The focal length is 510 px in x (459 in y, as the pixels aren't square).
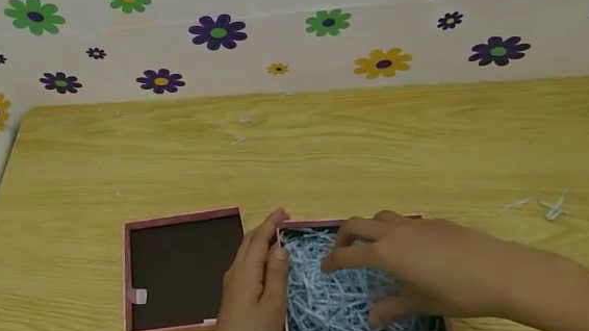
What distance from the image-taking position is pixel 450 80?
0.73m

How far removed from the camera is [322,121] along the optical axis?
73.0 centimetres

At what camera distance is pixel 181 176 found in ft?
2.26

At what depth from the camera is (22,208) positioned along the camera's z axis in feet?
2.19

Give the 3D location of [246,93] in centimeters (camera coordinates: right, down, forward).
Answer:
(-7.0, -11.6, 74.6)

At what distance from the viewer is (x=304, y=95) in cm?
74.5

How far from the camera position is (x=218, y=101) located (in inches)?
29.35

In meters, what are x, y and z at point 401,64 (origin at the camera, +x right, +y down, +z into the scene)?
(0.132, -0.145, 0.700)

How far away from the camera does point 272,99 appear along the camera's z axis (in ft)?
2.45

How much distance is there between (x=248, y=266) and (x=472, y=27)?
405mm

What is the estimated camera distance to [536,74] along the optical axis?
0.72 metres

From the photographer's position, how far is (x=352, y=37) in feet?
2.14

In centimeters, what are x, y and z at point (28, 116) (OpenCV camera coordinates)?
(-43.1, -8.9, 76.6)
